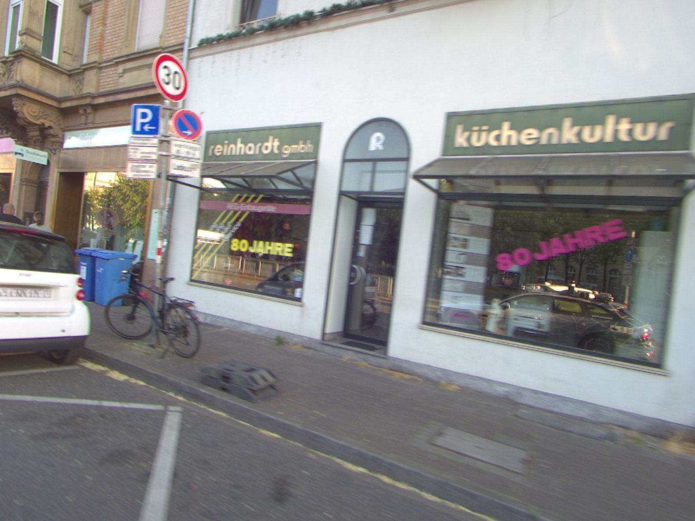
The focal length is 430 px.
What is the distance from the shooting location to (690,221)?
469 centimetres

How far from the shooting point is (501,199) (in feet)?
18.2

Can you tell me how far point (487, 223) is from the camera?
6.12m

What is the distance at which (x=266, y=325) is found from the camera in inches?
286

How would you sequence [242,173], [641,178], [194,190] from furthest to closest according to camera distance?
[194,190], [242,173], [641,178]

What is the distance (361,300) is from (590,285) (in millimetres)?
5357

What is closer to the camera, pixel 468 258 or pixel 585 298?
pixel 468 258

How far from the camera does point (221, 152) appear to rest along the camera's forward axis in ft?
26.5

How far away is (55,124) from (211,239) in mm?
6070

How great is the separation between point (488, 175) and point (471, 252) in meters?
1.62

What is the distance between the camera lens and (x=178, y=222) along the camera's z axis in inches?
335

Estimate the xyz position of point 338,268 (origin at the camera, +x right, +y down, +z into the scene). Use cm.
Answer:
(-15, 13, 692)

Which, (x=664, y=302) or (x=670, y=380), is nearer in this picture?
(x=670, y=380)

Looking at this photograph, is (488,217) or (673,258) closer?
(673,258)

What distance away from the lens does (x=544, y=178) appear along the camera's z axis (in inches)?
176

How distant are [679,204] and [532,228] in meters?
5.28

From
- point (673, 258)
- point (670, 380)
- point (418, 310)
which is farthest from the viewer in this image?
point (418, 310)

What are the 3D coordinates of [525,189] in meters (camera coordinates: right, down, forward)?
(2.42, -0.94, 5.97)

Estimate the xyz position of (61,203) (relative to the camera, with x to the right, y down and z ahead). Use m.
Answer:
(-7.38, -1.40, 10.81)

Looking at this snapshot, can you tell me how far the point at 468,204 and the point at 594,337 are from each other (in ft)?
17.7

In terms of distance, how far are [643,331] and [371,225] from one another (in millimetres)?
3981

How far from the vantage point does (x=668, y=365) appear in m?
4.63

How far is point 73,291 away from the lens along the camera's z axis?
193 inches
